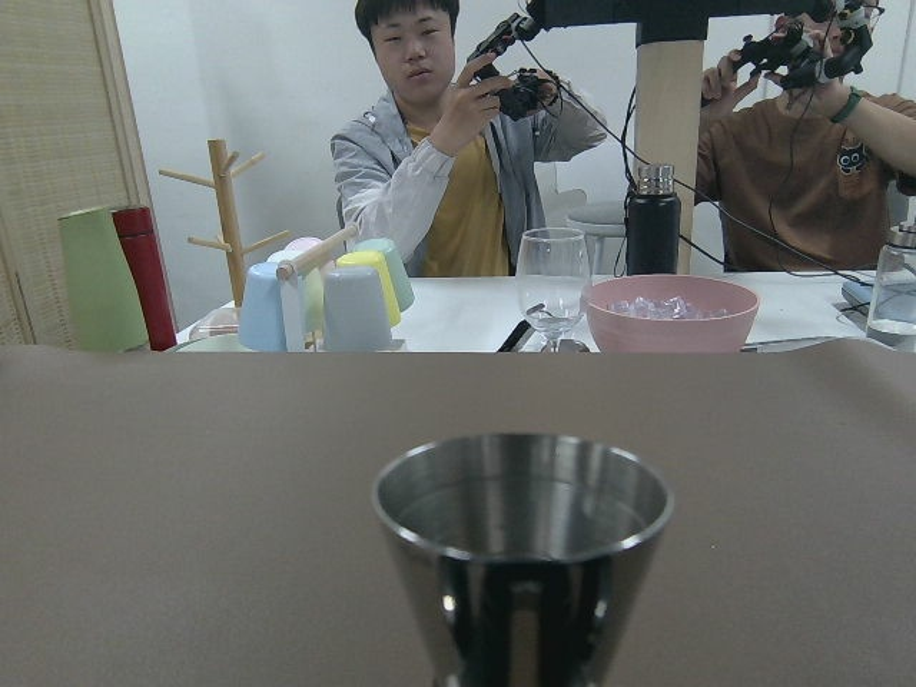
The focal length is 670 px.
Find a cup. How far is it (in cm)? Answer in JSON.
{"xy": [358, 325], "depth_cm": 68.9}
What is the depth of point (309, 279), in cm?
70.7
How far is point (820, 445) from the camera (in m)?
0.420
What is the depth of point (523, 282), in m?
0.651
